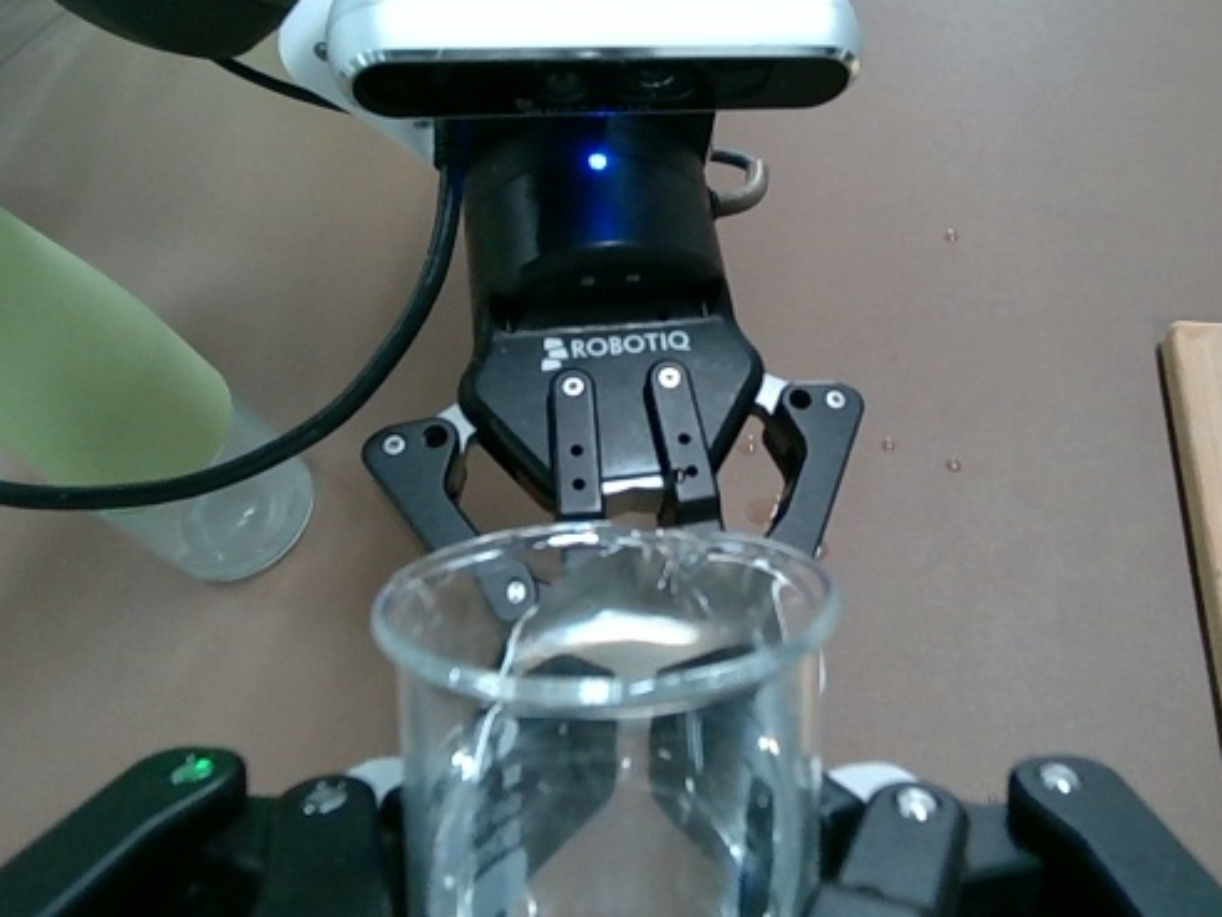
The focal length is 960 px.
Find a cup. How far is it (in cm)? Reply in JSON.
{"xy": [614, 682], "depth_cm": 10.5}
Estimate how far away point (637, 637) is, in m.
0.137
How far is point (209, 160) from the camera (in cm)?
57.8
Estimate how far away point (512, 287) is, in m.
0.226
